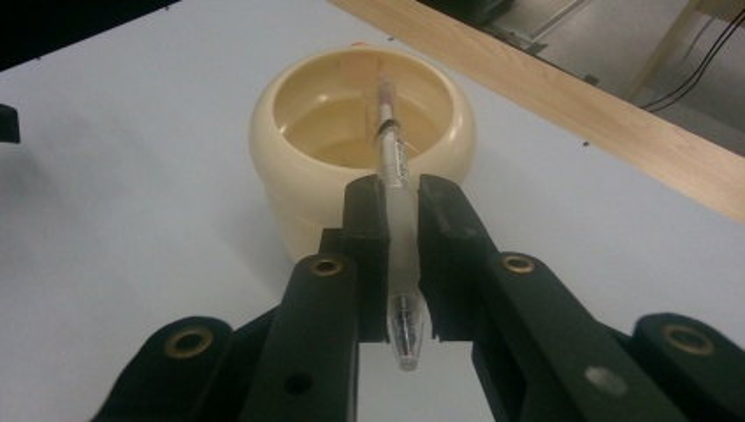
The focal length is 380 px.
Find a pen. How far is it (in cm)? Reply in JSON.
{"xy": [405, 294], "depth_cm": 9.5}
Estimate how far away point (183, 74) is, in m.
0.333
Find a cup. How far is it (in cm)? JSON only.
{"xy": [339, 69], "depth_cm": 19.6}
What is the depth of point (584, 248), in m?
0.245
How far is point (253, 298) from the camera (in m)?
0.219
